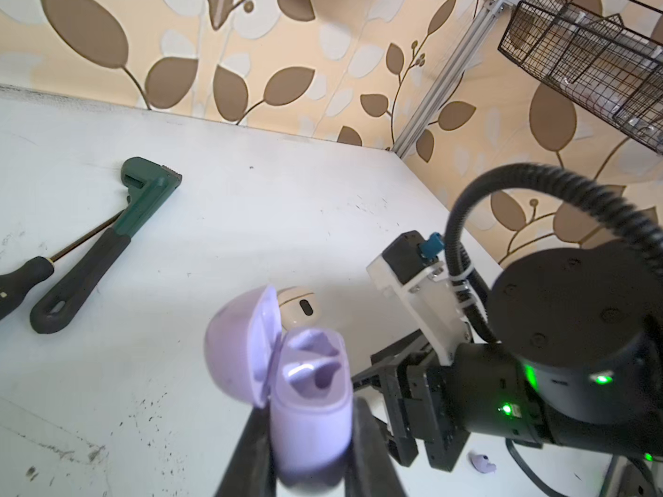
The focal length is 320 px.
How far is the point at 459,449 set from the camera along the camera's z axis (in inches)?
8.99

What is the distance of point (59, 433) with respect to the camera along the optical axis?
202 mm

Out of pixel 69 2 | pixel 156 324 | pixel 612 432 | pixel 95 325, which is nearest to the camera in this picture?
pixel 612 432

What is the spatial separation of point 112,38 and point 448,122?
766mm

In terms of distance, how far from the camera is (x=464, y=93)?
2.704ft

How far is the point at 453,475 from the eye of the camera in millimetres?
333

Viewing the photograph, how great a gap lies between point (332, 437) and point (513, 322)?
0.12 meters

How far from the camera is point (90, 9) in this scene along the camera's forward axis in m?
0.39

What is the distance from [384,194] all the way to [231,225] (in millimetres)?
383

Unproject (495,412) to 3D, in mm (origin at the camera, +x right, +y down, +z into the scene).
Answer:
(102, 96, 209)

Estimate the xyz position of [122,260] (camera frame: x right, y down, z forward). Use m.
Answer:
(-0.208, 0.011, 0.300)

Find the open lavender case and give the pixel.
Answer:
(310,389)

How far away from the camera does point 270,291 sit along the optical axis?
99 millimetres

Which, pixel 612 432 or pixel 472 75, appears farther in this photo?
pixel 472 75

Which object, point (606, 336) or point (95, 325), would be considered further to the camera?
point (95, 325)

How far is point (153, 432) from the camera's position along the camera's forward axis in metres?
0.23

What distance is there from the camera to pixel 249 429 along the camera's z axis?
0.258 feet

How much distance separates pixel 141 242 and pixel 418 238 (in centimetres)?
28.0
